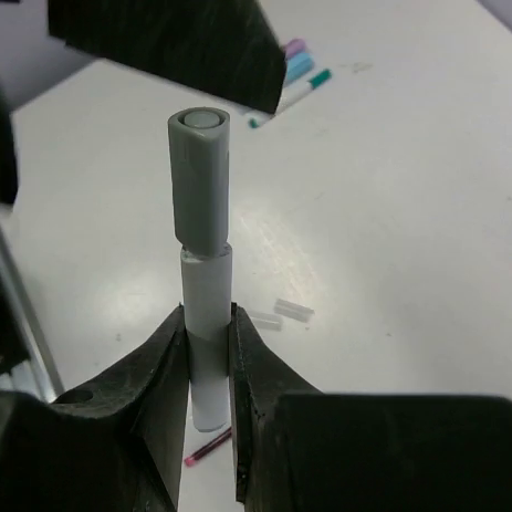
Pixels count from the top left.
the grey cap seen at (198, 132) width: 1.2 centimetres.
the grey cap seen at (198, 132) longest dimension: 3.4 centimetres.
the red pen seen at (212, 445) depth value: 46.7 centimetres.
